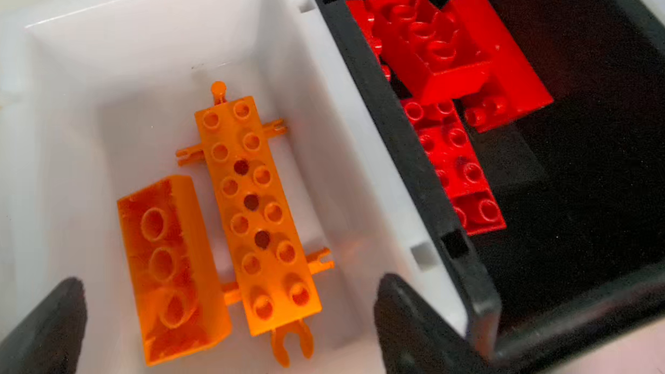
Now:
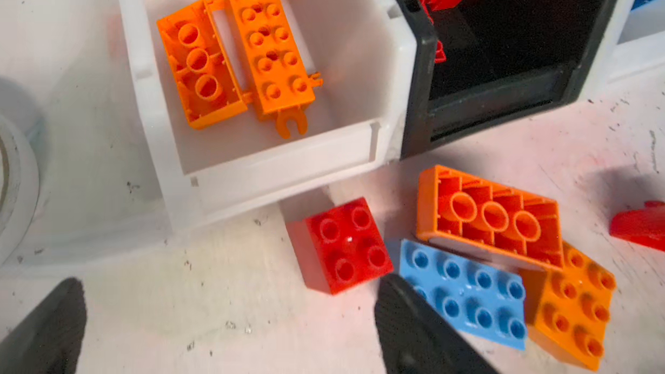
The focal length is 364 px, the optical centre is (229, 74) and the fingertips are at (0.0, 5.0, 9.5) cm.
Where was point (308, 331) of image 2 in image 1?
out of view
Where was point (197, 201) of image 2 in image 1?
out of view
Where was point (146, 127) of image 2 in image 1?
out of view
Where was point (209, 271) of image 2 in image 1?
out of view
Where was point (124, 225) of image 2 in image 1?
out of view
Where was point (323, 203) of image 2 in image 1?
out of view
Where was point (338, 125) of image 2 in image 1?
[362, 333]
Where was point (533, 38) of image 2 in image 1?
[645, 201]
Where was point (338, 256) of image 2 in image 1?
out of view
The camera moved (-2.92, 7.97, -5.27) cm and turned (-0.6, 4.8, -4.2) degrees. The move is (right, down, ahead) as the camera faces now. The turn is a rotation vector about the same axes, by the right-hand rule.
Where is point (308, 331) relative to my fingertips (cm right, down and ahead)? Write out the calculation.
In image 1: out of view, so can't triangulate
Depth by eye ~ 18.3 cm
Right of the camera ~ 4.0 cm
Down from the camera ~ 12.1 cm
Offset = (right, down, depth) - fingertips = (4.0, 12.1, 18.3) - (0.0, 5.0, 9.5) = (4.0, 7.1, 8.8) cm
Is that point where the fingertips would close? no
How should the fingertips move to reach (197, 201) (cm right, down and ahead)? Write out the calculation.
In image 1: out of view, so can't triangulate
Depth by eye ~ 16.4 cm
Right of the camera ~ -1.5 cm
Down from the camera ~ 5.3 cm
Offset = (right, down, depth) - fingertips = (-1.5, 5.3, 16.4) - (0.0, 5.0, 9.5) = (-1.5, 0.3, 6.9) cm
Is that point where the fingertips would close? no
